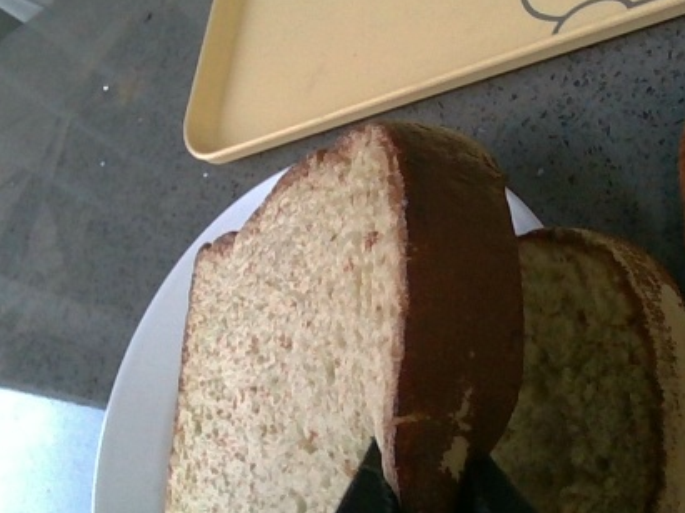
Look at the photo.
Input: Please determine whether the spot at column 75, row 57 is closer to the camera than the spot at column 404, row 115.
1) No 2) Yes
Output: 1) No
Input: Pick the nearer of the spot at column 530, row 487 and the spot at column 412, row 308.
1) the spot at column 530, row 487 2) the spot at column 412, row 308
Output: 2) the spot at column 412, row 308
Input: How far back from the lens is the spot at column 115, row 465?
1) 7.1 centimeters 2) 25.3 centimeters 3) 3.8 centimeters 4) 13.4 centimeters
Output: 2) 25.3 centimeters
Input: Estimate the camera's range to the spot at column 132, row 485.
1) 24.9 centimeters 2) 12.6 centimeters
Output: 1) 24.9 centimeters
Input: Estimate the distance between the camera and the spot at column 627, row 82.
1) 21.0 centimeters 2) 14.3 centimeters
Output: 1) 21.0 centimeters
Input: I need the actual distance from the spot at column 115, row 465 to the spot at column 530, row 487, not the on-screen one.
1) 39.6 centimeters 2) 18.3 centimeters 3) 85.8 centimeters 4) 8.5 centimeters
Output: 2) 18.3 centimeters
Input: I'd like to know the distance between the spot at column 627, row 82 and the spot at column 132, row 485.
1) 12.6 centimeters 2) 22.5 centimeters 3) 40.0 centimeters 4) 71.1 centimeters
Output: 2) 22.5 centimeters
